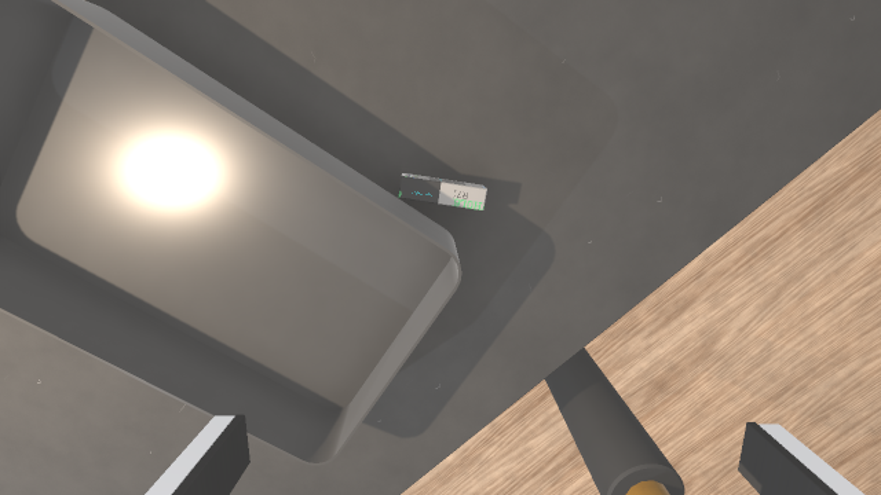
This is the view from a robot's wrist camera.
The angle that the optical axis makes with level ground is 75°.
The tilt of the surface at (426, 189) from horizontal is 0°.
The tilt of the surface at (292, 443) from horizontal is 90°.
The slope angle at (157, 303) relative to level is 0°.
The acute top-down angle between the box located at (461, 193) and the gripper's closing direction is 9°.
